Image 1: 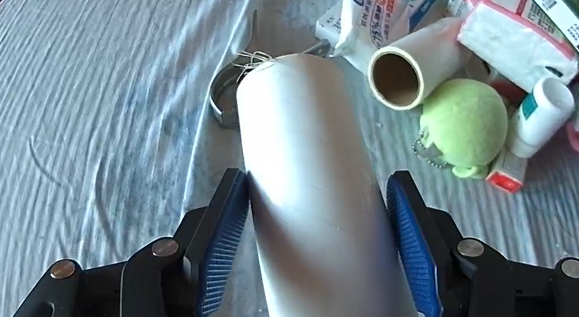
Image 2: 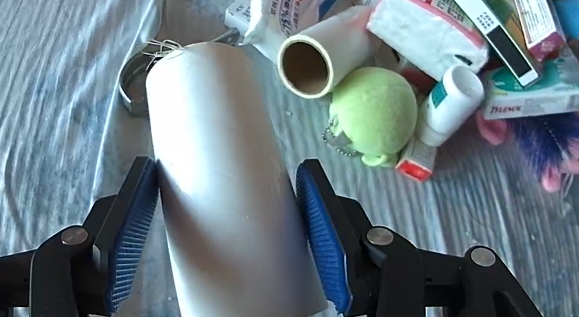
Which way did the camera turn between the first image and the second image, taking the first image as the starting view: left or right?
Right
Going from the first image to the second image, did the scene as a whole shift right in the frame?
No
